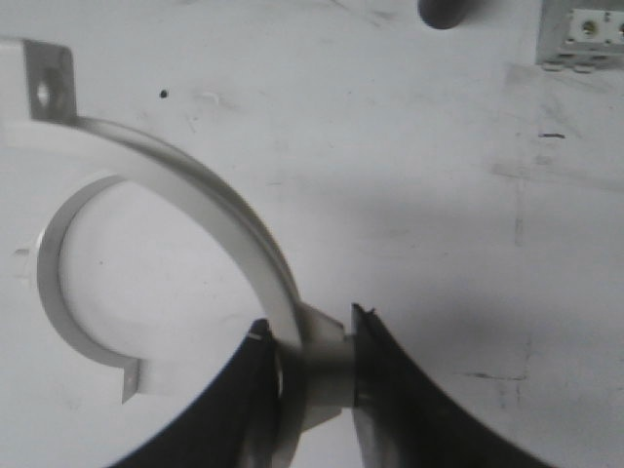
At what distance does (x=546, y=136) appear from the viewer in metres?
0.285

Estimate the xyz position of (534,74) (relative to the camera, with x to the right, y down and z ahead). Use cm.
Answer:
(13.3, -8.7, 28.6)

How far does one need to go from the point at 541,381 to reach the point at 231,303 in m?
0.187

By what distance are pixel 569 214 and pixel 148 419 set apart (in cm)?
27.8

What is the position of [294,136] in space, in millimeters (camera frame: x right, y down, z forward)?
(-9, -53, 293)

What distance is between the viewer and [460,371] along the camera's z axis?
283 mm

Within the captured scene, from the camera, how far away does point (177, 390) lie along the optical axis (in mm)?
292

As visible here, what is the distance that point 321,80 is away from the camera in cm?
29.3

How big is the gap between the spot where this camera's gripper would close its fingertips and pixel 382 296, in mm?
176

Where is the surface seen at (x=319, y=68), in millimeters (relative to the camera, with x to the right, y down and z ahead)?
(6, -94, 293)

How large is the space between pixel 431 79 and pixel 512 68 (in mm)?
47

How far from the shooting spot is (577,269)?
28.2cm

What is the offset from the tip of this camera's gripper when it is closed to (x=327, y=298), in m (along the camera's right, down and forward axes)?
(0.008, 0.014, 0.173)

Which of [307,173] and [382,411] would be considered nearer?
[382,411]

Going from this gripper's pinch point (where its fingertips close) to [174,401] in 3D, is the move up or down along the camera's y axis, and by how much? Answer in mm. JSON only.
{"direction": "down", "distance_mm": 76}

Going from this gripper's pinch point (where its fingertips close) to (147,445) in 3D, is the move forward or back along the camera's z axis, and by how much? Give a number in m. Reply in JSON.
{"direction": "back", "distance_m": 0.050}

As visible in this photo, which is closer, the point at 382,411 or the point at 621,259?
the point at 382,411

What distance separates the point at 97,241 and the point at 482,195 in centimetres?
23.4

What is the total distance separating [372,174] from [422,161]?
0.030 metres

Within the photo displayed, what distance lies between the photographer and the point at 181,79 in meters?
0.298

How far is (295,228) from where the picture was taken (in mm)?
291

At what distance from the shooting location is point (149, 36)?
0.299m

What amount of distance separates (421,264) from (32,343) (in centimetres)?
24.2

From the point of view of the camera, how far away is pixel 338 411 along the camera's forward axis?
4.40 inches
